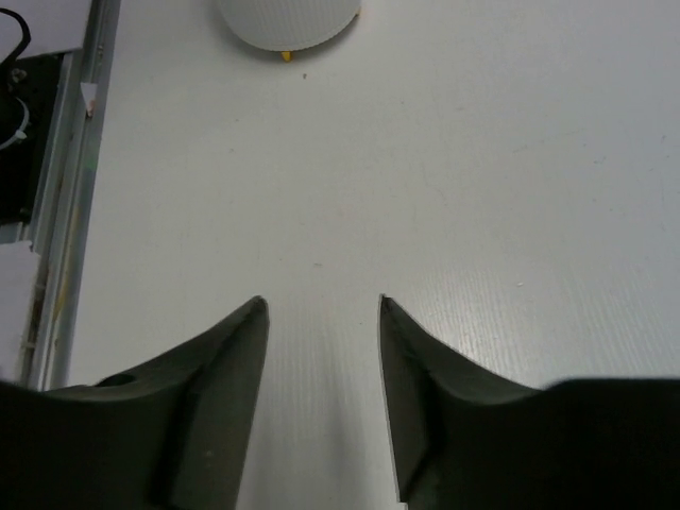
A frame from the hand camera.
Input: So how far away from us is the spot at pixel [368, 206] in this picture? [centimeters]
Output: 34.2 centimeters
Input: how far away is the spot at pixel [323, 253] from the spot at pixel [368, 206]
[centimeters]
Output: 5.4 centimeters
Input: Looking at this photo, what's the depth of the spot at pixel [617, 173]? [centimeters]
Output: 32.6 centimeters
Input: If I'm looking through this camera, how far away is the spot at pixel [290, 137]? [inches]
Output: 14.9 inches
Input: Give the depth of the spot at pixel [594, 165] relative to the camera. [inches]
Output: 13.0 inches
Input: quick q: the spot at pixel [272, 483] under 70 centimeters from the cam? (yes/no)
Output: yes
